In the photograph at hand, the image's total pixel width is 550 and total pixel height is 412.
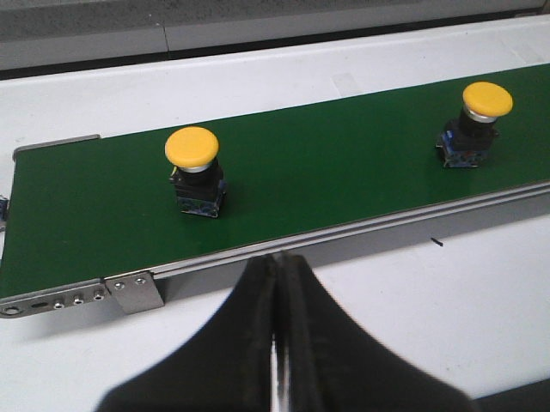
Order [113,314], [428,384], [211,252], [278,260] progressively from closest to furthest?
1. [428,384]
2. [278,260]
3. [211,252]
4. [113,314]

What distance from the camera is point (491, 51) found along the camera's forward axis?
2.024 ft

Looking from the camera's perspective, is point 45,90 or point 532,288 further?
point 45,90

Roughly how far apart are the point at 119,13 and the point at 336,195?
1.187 ft

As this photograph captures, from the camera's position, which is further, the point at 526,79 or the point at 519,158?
the point at 526,79

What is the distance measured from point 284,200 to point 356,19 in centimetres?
37.1

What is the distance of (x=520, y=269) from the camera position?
0.407 metres

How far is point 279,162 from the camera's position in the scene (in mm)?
392

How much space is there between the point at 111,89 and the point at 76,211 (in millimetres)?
249

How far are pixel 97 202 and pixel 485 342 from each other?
13.95 inches

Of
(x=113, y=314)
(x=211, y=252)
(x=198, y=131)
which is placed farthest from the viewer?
(x=113, y=314)

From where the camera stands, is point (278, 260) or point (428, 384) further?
point (278, 260)

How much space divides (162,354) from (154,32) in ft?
1.325

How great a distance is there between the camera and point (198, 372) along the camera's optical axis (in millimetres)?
64

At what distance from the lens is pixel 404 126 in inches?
16.67

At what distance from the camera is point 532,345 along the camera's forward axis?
1.196 ft

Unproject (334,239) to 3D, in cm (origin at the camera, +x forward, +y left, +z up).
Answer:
(36.7, -5.1, -4.5)

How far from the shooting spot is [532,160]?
1.301 feet

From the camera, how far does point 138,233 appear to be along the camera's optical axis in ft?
1.125

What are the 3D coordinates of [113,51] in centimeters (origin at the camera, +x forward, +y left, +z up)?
(56.8, 21.7, 18.2)

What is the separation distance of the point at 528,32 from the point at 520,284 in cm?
44.2

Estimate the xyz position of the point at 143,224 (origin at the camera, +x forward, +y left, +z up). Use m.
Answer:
(0.349, 0.109, -0.031)

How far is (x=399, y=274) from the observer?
40.3cm
